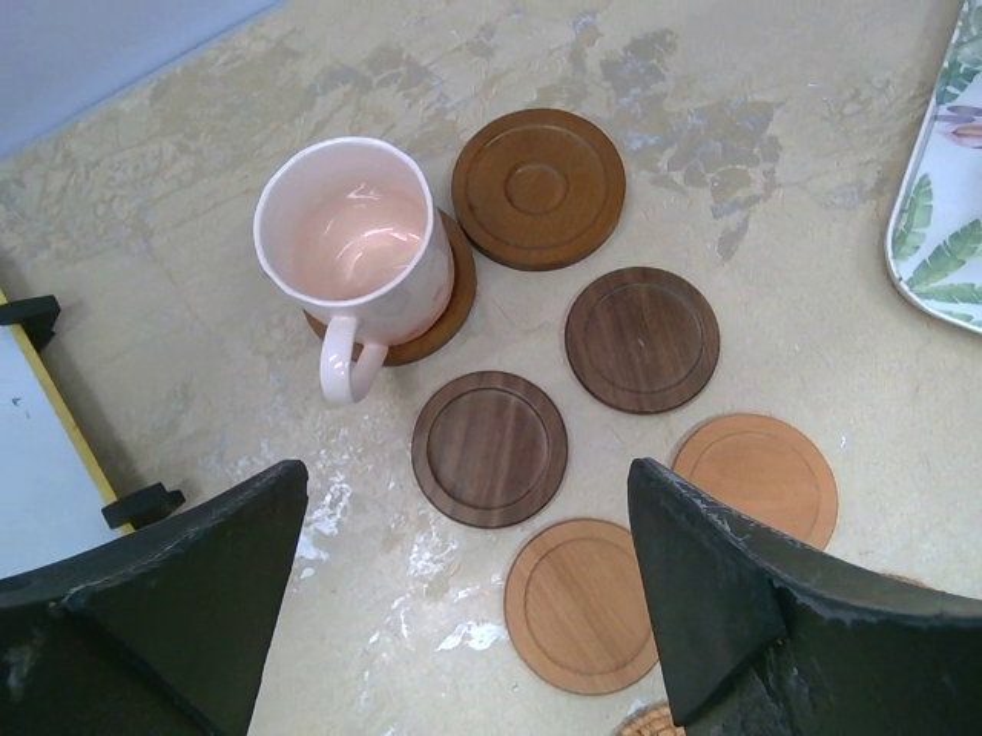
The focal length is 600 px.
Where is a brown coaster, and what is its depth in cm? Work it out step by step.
Location: (540, 183)
Edges: (462, 227), (616, 150)
Apparent size = √((616 − 462)² + (227 − 150)²) = 172 px
Actual size ≈ 10.9 cm
Distance = focal length × actual size ÷ apparent size = 600 × 10.9 ÷ 172 = 38.0 cm
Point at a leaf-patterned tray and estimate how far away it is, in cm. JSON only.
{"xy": [936, 223], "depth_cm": 35.6}
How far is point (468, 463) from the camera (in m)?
0.34
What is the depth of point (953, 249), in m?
0.35
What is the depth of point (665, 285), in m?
0.36
